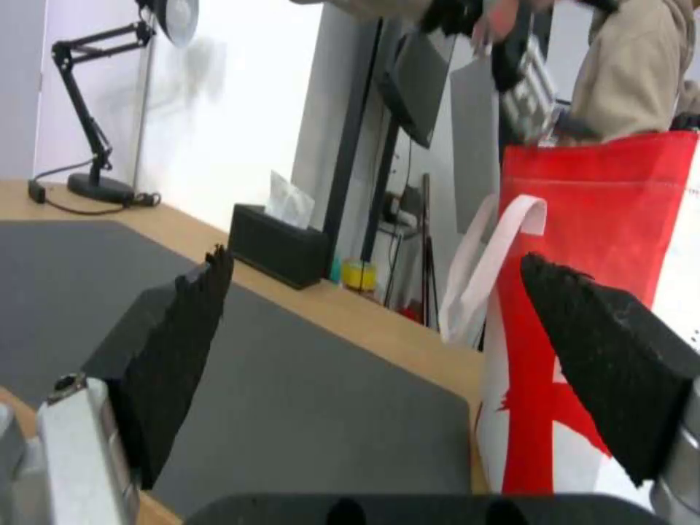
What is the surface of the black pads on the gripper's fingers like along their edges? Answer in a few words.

Rough and jagged

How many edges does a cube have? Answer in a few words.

Twelve edges

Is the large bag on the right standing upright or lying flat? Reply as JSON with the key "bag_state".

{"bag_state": "upright"}

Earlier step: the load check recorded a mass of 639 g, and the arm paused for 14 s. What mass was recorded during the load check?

The load check recorded a mass of 639 g.

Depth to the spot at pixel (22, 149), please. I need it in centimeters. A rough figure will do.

118

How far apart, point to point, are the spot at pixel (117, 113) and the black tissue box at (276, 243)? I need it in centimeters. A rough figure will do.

74

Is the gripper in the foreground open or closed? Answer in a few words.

It is open.

